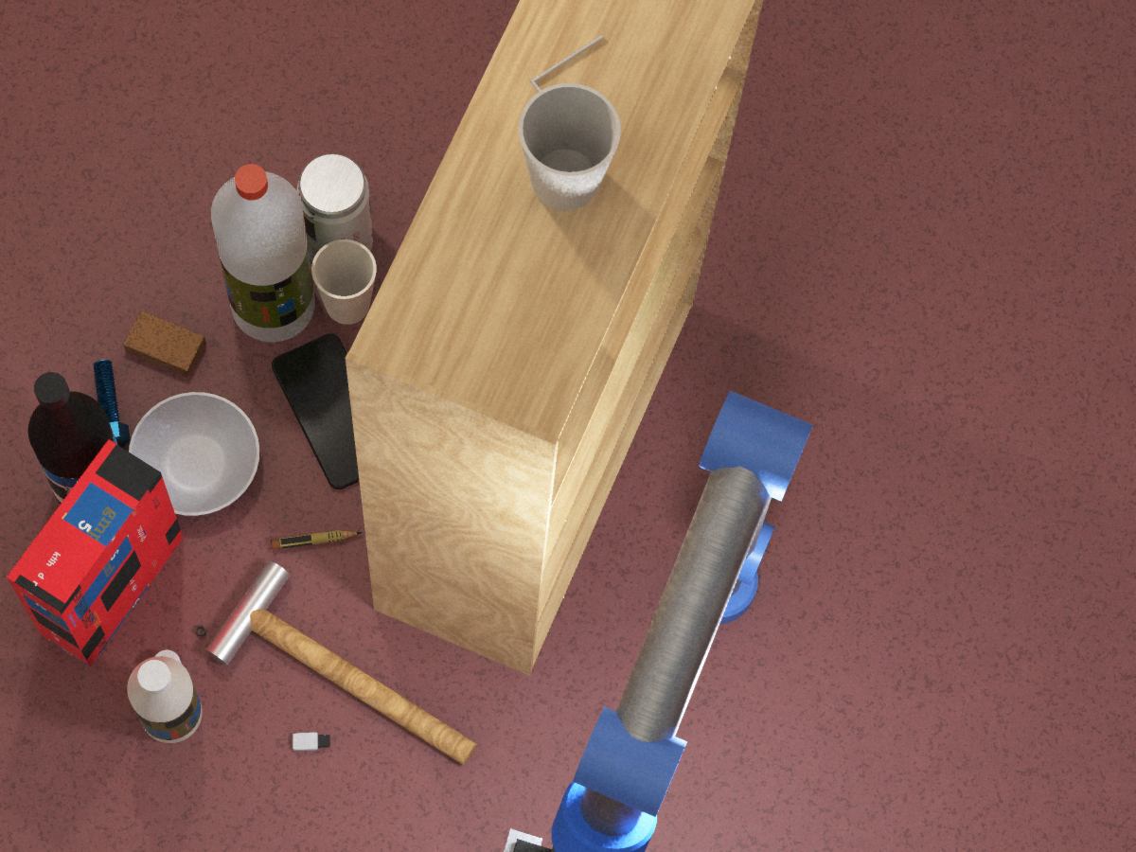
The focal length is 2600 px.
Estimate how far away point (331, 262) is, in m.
2.670
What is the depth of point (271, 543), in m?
2.622
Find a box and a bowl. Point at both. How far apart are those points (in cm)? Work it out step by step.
Box: pixel (165, 344), depth ≈ 267.5 cm
Bowl: pixel (199, 450), depth ≈ 265.7 cm
Offset across the image ≈ 11.5 cm
Depth offset = 267.5 - 265.7 = 1.8 cm
Distance = √(offset across the image² + depth offset²) = √(11.5² + 1.8²) = 11.6 cm
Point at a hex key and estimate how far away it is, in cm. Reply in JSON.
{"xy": [562, 62], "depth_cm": 202.0}
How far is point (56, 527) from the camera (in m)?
2.406
